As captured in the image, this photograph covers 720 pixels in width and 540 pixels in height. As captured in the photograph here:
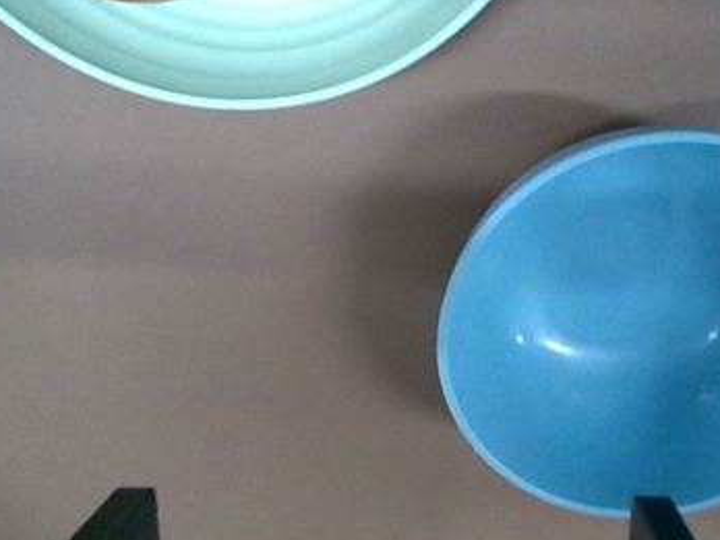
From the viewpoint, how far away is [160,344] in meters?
0.315

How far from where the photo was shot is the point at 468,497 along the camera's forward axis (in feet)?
1.115

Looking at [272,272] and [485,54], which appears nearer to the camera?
[485,54]

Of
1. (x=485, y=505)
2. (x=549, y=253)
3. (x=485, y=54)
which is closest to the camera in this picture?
(x=485, y=54)

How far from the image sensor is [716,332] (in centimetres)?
28.1

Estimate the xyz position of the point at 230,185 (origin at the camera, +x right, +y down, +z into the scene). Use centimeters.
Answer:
(-4.5, -3.0, 28.5)

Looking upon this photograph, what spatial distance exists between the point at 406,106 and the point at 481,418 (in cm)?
10.7

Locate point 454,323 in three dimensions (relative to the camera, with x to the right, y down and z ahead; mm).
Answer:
(29, 17, 248)

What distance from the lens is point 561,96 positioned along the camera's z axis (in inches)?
10.37

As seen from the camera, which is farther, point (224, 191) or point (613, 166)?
point (224, 191)

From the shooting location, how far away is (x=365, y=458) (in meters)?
0.334

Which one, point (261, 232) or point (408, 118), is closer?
point (408, 118)

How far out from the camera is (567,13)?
25.1cm

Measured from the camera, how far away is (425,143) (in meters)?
0.274

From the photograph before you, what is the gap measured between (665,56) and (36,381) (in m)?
0.263

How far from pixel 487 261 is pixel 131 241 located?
129 mm

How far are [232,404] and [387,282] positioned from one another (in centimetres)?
8.2

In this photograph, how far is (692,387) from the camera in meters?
0.284

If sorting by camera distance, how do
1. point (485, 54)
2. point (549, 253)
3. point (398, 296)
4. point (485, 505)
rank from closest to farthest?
1. point (485, 54)
2. point (549, 253)
3. point (398, 296)
4. point (485, 505)

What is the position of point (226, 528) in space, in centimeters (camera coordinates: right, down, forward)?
(-5.6, 11.0, 35.4)

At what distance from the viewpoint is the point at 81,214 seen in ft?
0.964

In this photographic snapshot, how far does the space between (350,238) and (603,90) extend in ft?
0.337

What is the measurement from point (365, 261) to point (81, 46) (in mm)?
117
